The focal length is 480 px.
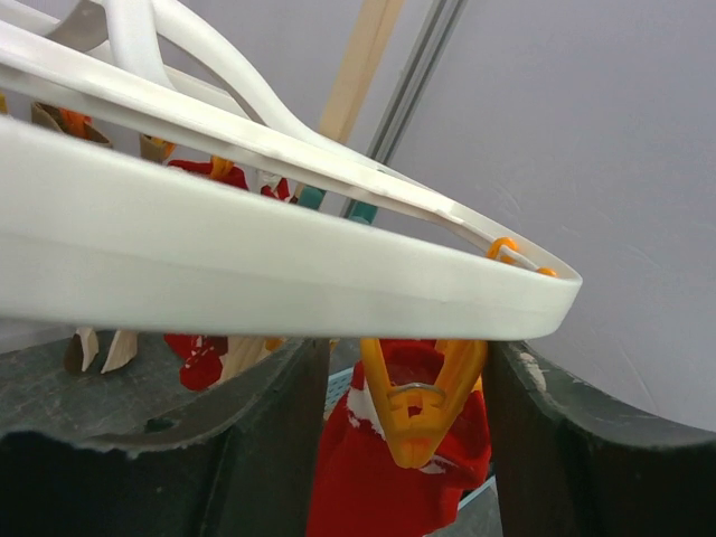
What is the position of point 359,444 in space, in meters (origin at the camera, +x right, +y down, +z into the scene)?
(0.001, 0.088, 0.243)

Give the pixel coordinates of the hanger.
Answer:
(208, 257)

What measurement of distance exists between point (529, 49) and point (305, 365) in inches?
23.01

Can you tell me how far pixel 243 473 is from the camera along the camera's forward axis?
0.230 feet

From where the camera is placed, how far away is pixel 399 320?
0.10m

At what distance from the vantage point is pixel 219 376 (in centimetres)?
51.2

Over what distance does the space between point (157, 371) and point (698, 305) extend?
0.63 m

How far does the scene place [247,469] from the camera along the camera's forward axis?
0.07 metres

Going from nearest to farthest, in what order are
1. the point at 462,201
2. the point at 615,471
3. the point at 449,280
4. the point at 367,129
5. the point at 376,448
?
the point at 615,471
the point at 449,280
the point at 376,448
the point at 462,201
the point at 367,129

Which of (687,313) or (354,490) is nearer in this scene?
(354,490)

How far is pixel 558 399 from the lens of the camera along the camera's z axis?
0.268ft

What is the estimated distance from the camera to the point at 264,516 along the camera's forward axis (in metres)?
0.08

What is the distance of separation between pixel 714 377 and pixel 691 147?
24.3 cm

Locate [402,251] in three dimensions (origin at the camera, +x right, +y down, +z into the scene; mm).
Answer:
(8, -3, 87)

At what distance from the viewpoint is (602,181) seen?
1.731ft

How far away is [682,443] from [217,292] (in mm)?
61

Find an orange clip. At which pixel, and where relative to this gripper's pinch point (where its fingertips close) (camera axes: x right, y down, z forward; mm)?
(417,408), offset (4, 24, -2)

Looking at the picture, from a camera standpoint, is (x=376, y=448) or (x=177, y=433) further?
(x=376, y=448)

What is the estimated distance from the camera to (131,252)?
2.63 inches
